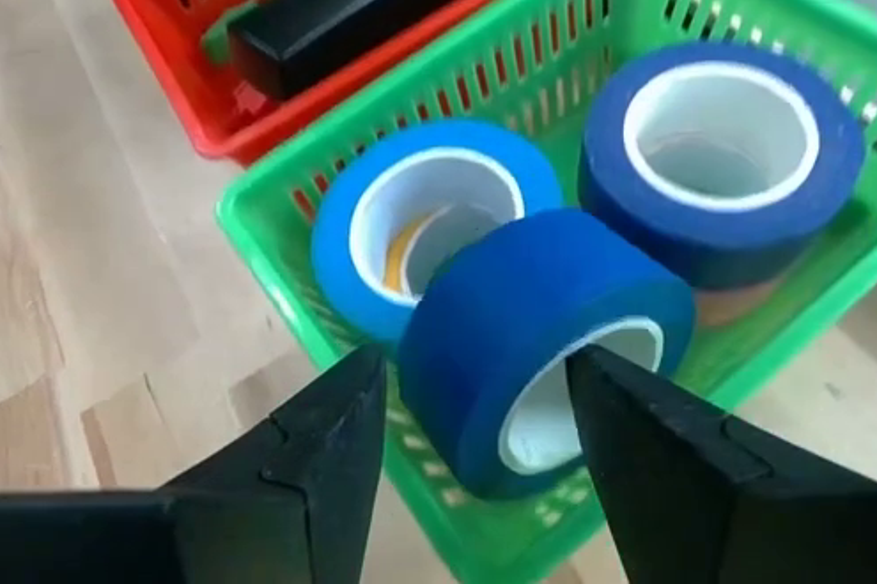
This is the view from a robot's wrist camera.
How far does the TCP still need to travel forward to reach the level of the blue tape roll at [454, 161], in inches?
1.9

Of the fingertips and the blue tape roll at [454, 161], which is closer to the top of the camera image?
the blue tape roll at [454, 161]

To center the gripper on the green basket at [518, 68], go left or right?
right

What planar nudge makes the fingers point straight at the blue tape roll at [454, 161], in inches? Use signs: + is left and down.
(0.2, -1.2)

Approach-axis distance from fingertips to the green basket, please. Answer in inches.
3.6

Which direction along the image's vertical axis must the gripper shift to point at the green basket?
up

